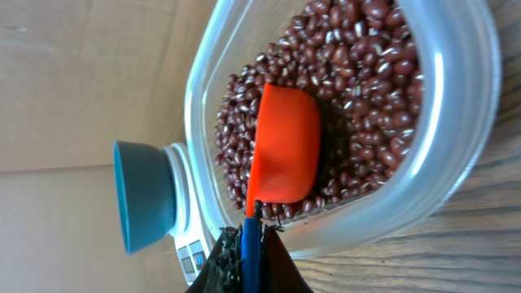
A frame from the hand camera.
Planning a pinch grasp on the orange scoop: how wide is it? The orange scoop: about 3 centimeters.
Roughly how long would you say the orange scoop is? close to 5 centimeters
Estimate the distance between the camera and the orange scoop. The camera is 12 centimeters from the orange scoop.
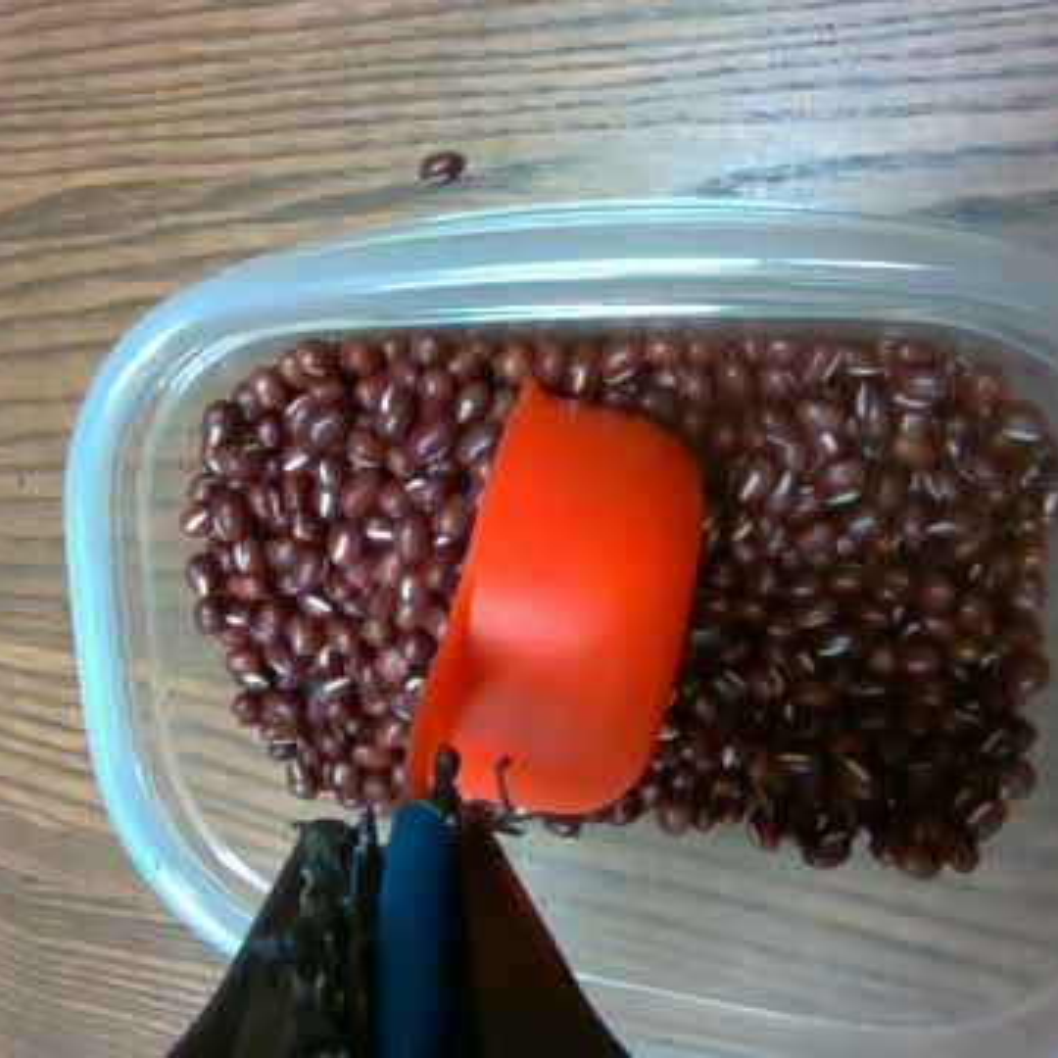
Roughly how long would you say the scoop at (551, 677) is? close to 6 centimeters
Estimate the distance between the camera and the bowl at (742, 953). The camera is 20 centimeters from the bowl at (742, 953).
